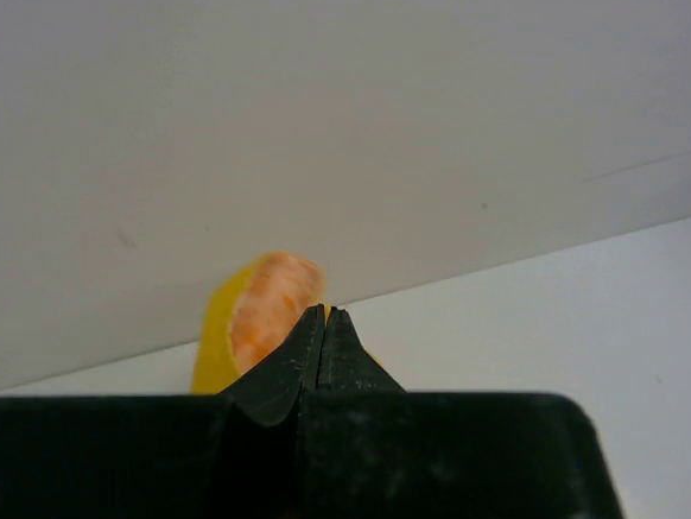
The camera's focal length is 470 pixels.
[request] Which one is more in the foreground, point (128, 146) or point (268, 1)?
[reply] That's point (268, 1).
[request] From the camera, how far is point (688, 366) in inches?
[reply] Roughly 22.0 inches from the viewpoint.
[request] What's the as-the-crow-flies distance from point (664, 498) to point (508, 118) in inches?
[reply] Close to 16.5 inches.
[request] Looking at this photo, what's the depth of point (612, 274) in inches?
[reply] That's 25.5 inches.
